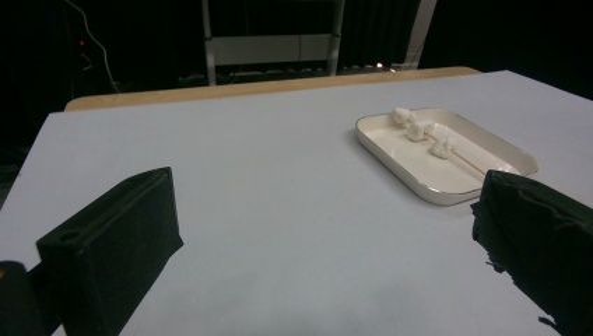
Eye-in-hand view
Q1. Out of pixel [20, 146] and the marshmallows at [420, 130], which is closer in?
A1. The marshmallows at [420, 130], it seems.

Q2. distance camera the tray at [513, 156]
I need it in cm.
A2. Estimated at 32.6 centimeters.

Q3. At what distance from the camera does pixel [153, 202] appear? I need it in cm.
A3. Estimated at 7.4 centimeters.

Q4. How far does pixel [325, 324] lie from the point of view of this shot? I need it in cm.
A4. Close to 17.9 centimeters.

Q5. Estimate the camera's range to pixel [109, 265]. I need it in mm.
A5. It's 61 millimeters away.

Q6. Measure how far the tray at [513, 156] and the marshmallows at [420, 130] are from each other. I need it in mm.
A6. roughly 100 millimeters

